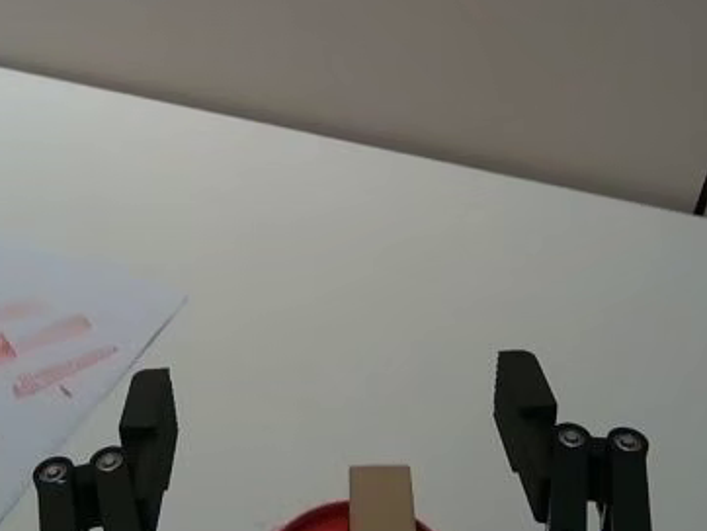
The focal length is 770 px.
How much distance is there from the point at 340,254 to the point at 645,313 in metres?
0.14

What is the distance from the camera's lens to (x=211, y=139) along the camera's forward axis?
439 mm

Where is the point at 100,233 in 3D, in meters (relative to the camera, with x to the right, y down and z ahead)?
(-0.125, -0.016, 0.374)

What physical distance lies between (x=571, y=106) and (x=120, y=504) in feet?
1.12

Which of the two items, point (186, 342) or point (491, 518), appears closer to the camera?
point (491, 518)

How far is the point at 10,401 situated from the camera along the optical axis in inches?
11.68

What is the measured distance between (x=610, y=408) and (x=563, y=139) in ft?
0.57

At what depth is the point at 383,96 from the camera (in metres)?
0.44

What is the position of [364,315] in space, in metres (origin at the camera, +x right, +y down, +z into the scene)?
(0.004, 0.021, 0.340)

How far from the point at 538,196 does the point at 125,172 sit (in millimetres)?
221

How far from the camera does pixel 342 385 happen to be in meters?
0.31

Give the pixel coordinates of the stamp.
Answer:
(379, 504)

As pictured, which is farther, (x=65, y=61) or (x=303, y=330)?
(x=65, y=61)

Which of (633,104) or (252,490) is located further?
(633,104)

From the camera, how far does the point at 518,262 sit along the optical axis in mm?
369

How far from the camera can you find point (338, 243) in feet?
1.23

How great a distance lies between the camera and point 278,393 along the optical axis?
30.7 centimetres

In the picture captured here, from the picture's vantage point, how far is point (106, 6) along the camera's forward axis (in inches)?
18.24
